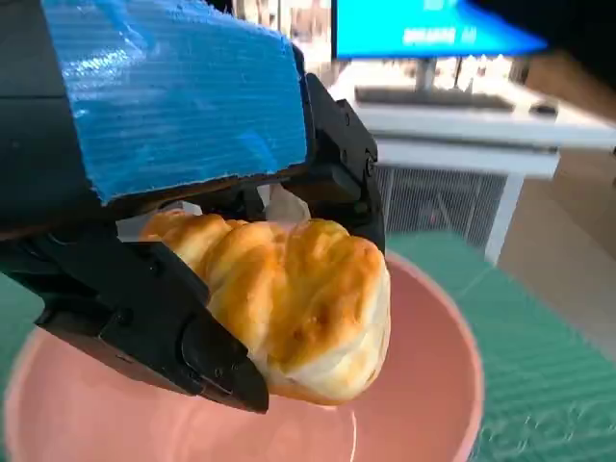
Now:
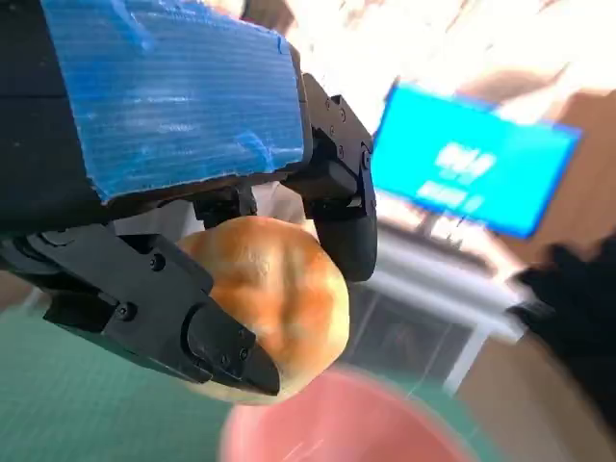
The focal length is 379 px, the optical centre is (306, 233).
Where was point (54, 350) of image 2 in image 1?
out of view
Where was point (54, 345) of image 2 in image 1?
out of view
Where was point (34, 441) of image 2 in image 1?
out of view
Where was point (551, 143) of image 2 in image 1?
out of view
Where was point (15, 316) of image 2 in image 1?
out of view
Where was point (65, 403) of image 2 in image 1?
out of view
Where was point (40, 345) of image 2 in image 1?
out of view
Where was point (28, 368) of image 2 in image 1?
out of view
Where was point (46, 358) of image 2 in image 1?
out of view
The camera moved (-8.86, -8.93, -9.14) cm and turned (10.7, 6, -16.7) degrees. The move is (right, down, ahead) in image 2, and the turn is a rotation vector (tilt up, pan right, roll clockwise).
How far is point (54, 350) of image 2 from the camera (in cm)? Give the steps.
Same point in image 1: out of view, so can't triangulate
Depth by eye ≈ 36.2 cm
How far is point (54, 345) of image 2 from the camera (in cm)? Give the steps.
Same point in image 1: out of view, so can't triangulate
Depth by eye ≈ 36.8 cm
